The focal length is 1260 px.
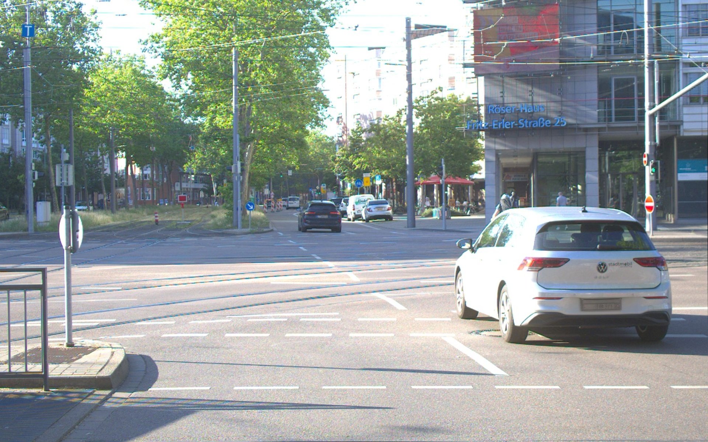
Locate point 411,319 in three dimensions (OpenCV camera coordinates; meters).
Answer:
(0.78, 1.32, 16.33)

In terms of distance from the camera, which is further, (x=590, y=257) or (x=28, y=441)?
(x=590, y=257)

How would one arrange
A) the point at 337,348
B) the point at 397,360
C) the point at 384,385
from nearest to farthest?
the point at 384,385 < the point at 397,360 < the point at 337,348

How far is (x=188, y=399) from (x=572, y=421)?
2.96 meters

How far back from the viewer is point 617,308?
12.5 metres

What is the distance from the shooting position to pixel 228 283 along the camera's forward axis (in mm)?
23634

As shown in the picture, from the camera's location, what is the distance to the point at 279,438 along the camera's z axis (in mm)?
8215

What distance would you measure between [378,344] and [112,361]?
11.2 feet

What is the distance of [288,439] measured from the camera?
8.21 metres

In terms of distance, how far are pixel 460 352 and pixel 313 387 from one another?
2810mm

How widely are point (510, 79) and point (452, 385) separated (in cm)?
5504

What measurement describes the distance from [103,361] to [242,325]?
4520mm

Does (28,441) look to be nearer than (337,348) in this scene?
Yes

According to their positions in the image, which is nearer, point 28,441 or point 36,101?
point 28,441

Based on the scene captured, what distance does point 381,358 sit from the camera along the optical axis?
12.2 m

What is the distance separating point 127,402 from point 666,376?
15.5 feet

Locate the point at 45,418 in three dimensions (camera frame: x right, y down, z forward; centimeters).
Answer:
(-214, 140, 884)

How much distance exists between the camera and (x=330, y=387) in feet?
33.8

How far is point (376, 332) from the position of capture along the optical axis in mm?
14713

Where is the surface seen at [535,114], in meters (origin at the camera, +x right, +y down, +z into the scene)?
(9.28, -5.12, 63.79)

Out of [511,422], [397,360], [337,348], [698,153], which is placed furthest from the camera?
[698,153]

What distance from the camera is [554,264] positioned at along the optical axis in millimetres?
12562

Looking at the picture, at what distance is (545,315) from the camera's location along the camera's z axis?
1255 centimetres
